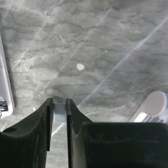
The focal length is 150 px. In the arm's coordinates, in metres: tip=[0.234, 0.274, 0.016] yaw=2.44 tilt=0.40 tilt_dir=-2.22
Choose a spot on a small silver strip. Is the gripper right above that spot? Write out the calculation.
Small silver strip: at (59, 115)
Where the gripper would land: (60, 97)
Offset right in the picture ≈ -0.002 m
Offset up in the picture ≈ -0.020 m
Picture right, in the arm's axes = (cos(yaw), sin(yaw)) = (cos(2.44), sin(2.44)) = (-0.764, 0.645)
Picture up, in the arm's axes = (-sin(yaw), cos(yaw)) = (-0.645, -0.764)
Move = offset right × picture right + offset up × picture up = -0.002 × (-0.764, 0.645) + (-0.020) × (-0.645, -0.764) = (0.014, 0.014) m
Target = tip + move = (0.234, 0.274) + (0.014, 0.014) = (0.248, 0.288) m
Length of the move = √(0.014² + 0.014²) = 0.01980 m
Lined up (within 0.02 m)? 0.01980 < 0.02, so yes
